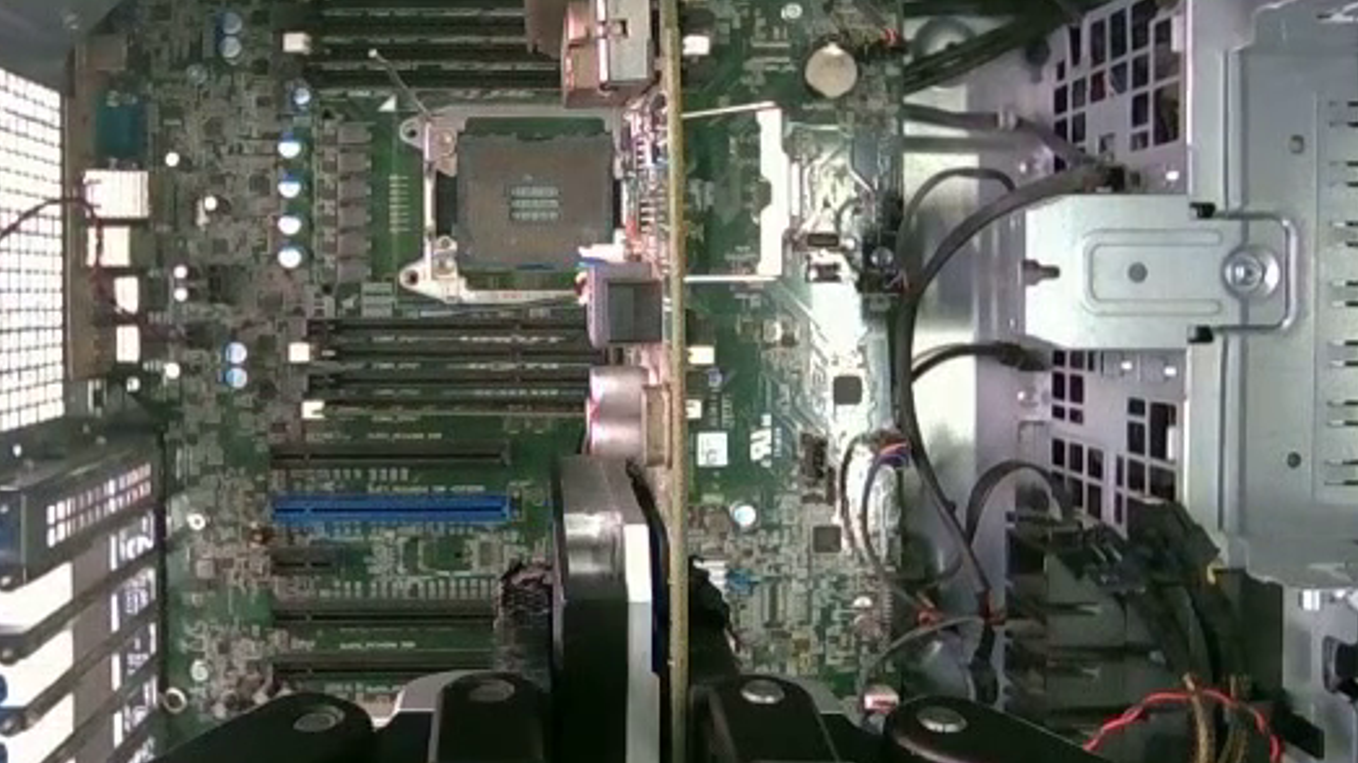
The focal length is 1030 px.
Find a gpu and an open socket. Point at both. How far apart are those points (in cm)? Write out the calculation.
Gpu: at (611, 556), depth ≈ 12.5 cm
Open socket: at (523, 190), depth ≈ 38.8 cm
Gap in the image plane ≈ 7.8 cm
Depth gap = 38.8 - 12.5 = 26.3 cm
Total distance = √(gap in the image plane² + depth gap²) = √(7.8² + 26.3²) = 27.4 cm
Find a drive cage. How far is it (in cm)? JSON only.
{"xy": [1187, 271], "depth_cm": 31.7}
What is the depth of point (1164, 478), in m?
0.33
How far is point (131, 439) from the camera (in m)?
0.37
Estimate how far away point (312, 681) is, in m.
0.39
